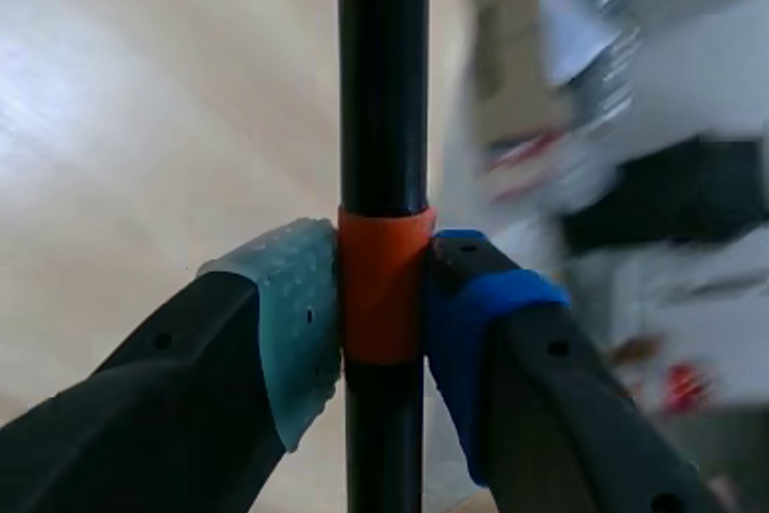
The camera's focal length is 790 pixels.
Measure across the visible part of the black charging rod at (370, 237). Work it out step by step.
True size ≈ 1.3 cm
Opposite edges: (338, 237), (426, 237)
Apparent size = 426 - 338 = 88 px
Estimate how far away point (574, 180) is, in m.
2.340
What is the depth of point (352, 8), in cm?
10.1
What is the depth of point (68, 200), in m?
0.306
